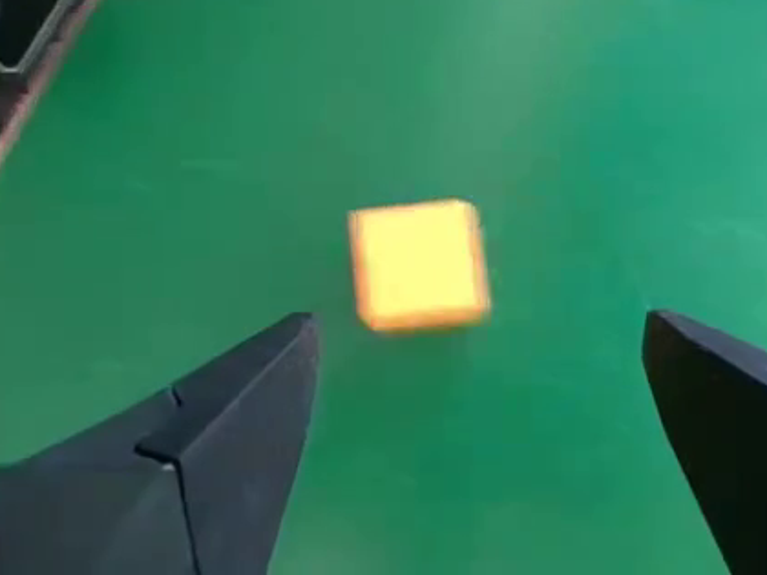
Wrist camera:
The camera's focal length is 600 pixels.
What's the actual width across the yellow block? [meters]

0.03 metres

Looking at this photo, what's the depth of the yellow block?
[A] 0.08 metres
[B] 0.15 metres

B

